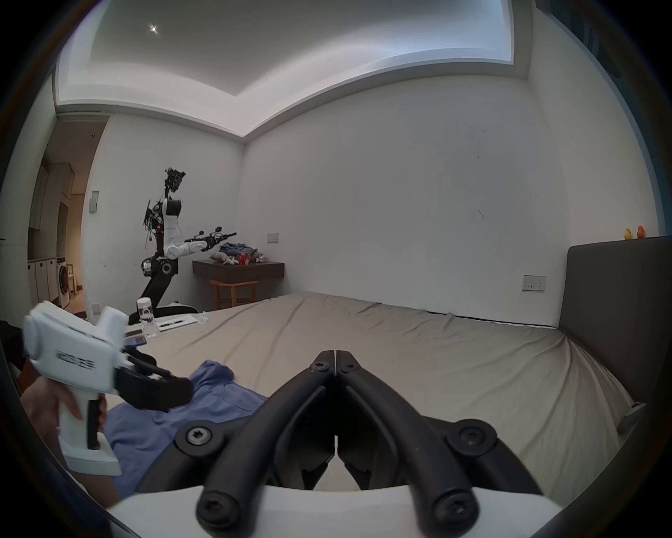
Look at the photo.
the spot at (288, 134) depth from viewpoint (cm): 175.8
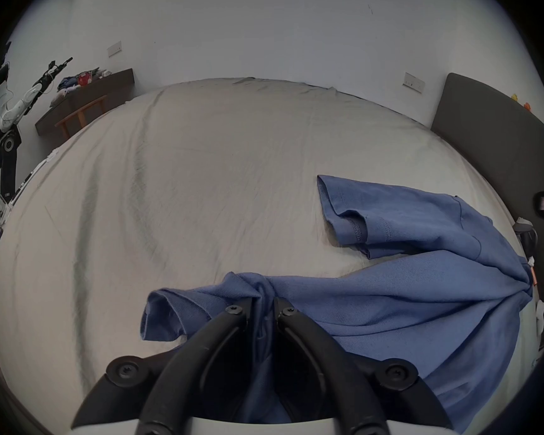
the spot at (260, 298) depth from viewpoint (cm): 10.3
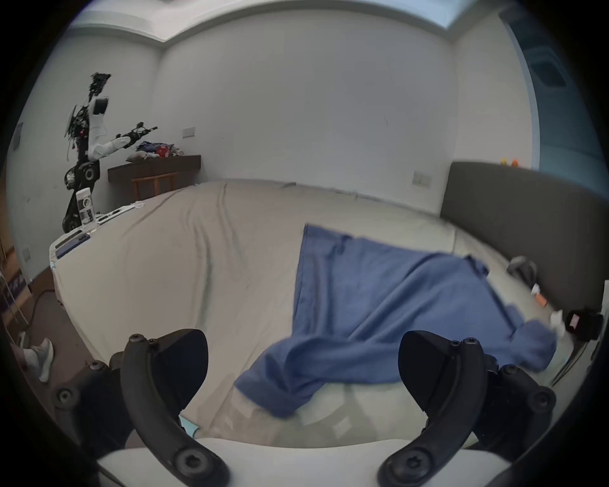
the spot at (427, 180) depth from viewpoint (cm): 121.3
